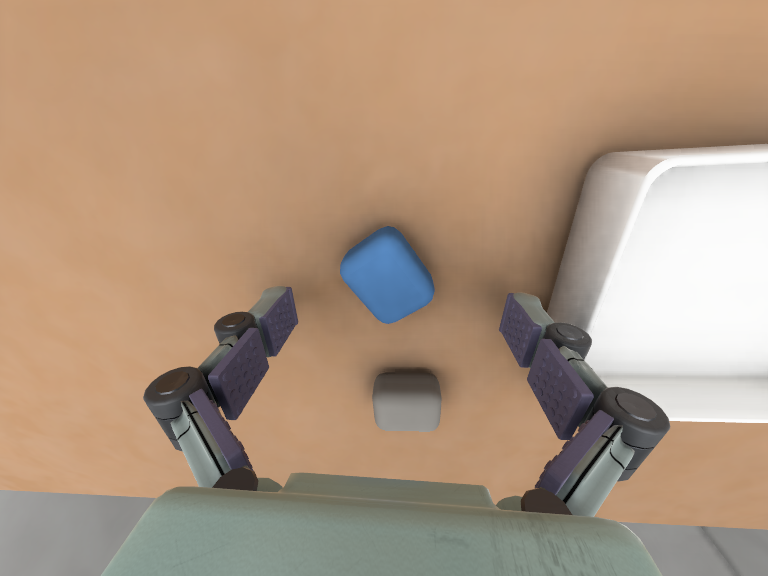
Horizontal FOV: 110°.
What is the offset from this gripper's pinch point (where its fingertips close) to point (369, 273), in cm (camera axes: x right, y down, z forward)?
(-1.3, -1.7, -1.7)

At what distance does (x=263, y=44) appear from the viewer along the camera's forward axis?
10.5cm

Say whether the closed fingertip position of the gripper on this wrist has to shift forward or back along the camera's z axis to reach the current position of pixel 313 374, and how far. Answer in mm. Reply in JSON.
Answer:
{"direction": "forward", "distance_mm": 54}

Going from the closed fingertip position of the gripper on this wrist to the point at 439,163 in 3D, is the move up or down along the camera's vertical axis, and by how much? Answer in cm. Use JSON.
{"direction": "up", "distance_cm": 6.6}

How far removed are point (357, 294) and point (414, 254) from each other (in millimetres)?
34

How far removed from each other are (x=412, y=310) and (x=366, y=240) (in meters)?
0.040

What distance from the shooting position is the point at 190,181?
5.23 inches

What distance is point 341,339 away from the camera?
0.176m

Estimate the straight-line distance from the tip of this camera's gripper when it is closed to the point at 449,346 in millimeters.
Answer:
56

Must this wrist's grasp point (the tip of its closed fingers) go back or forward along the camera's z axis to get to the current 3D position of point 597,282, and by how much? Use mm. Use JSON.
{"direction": "back", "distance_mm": 28}

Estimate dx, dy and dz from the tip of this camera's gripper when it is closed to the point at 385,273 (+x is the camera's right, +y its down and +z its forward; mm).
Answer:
(-6, -16, -18)

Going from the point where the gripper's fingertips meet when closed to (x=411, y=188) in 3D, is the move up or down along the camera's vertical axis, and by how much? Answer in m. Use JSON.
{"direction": "up", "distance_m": 0.057}

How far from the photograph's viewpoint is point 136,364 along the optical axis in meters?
0.201

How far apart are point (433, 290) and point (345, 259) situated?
45 mm

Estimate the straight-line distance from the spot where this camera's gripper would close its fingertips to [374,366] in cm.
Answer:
6.5

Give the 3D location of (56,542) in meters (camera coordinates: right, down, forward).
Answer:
(-1.281, 0.996, 1.054)

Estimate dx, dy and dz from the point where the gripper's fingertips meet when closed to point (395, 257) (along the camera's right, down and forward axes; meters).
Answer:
(-0.002, -0.023, -0.021)

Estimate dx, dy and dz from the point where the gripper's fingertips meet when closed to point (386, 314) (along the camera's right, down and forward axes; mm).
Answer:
(-5, 3, -7)

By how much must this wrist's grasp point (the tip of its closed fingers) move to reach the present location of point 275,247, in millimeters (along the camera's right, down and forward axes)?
(-66, -32, 8)

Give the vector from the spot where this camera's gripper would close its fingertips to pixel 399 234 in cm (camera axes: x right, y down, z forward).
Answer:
(0.1, -3.5, -1.3)
